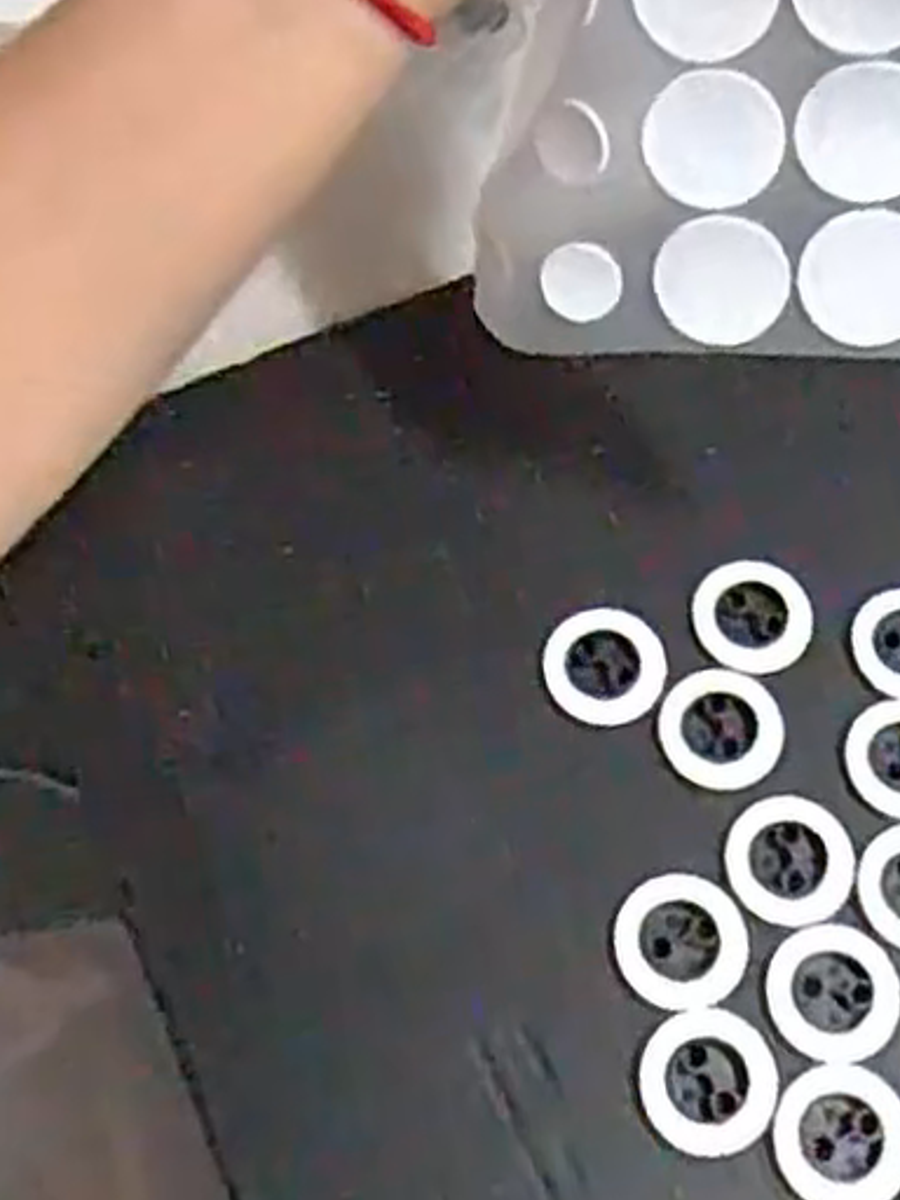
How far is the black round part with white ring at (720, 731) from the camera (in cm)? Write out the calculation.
Edges: (655, 731), (784, 731)
Physical size ≈ 3.0 cm
Apparent size = 784 - 655 = 129 px
Focal length ≈ 1500 px
Distance = focal length × physical size / apparent size = 1500 × 3.0 / 129 = 34.9 cm
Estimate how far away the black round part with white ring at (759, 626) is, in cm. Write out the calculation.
Edges: (690, 619), (814, 619)
Physical size ≈ 3.0 cm
Apparent size = 814 - 690 = 124 px
Distance = focal length × physical size / apparent size = 1500 × 3.0 / 124 = 36.3 cm
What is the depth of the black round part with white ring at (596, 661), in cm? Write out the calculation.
Edges: (541, 668), (667, 668)
Physical size ≈ 3.0 cm
Apparent size = 667 - 541 = 126 px
Distance = focal length × physical size / apparent size = 1500 × 3.0 / 126 = 35.7 cm
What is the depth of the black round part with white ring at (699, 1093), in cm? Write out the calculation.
Edges: (708, 1009), (708, 1160)
Physical size ≈ 3.2 cm
Apparent size = 1160 - 1009 = 151 px
Distance = focal length × physical size / apparent size = 1500 × 3.2 / 151 = 31.8 cm
